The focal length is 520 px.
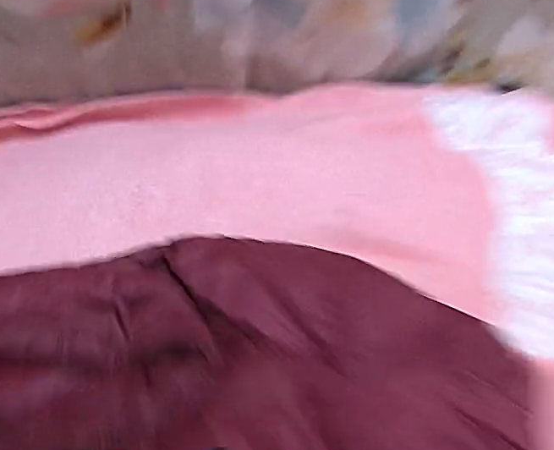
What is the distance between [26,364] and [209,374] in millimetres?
89

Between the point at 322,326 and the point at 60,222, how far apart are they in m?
0.179

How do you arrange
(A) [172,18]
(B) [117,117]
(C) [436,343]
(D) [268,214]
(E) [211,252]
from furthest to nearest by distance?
1. (B) [117,117]
2. (A) [172,18]
3. (D) [268,214]
4. (E) [211,252]
5. (C) [436,343]

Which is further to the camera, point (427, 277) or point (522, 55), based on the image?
point (522, 55)

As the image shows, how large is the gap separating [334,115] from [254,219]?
14.1cm

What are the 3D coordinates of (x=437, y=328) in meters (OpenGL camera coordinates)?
(0.074, -0.043, -0.228)

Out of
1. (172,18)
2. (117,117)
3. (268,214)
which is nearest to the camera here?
(268,214)

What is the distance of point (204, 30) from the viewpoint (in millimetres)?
368

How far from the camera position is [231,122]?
391 mm

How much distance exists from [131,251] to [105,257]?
0.015 m

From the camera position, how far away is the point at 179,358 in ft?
0.681

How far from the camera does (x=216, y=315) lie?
225 mm

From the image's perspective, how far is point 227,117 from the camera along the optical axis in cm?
39.7

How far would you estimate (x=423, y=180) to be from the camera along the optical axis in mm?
340

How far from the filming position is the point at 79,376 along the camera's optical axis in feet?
0.674

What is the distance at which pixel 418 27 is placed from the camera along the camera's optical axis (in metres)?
0.406

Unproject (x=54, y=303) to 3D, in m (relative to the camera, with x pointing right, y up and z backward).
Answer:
(-0.111, -0.038, -0.244)

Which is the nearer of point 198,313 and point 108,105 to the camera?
point 198,313

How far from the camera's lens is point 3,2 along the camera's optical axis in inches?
12.31

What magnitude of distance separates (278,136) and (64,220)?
0.159 m

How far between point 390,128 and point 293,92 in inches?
3.65

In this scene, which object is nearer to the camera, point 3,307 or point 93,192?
point 3,307

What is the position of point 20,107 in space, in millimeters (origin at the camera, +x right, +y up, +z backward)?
(-205, 107, -393)
